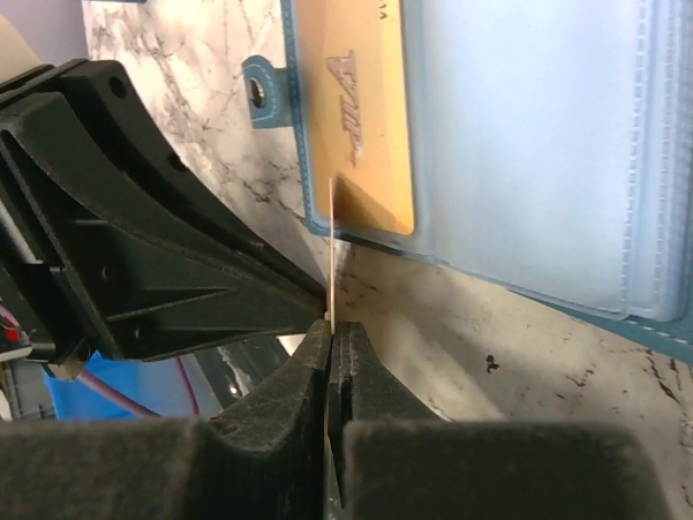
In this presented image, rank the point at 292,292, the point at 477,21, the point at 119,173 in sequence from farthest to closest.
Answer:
1. the point at 292,292
2. the point at 119,173
3. the point at 477,21

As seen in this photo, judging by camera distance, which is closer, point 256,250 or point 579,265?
point 579,265

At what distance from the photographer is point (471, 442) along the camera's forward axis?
0.033m

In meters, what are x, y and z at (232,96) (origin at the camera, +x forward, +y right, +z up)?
(0.246, -0.056, 0.080)

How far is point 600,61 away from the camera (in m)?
0.075

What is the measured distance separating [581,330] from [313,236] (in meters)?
0.120

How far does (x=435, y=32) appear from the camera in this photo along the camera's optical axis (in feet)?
0.363

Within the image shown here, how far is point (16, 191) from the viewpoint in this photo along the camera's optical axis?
6.05 inches

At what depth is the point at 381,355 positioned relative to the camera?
0.179 m

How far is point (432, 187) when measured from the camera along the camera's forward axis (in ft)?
0.404

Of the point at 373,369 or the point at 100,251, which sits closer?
the point at 373,369

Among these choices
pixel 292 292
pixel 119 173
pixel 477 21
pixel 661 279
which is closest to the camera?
pixel 661 279

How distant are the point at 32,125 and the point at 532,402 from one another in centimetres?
15.6

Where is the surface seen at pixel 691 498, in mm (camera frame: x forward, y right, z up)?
(96, 69, -48)

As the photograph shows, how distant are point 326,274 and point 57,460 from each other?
172 millimetres

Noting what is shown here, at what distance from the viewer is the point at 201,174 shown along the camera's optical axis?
1.028ft

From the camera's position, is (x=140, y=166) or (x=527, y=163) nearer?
(x=527, y=163)

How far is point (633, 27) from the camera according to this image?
0.070 meters

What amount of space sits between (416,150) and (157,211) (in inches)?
3.69

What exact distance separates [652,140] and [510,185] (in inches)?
1.16

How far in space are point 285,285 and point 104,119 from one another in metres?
0.084

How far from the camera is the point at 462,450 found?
0.032 metres

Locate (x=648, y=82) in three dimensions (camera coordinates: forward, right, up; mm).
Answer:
(69, 42, 25)
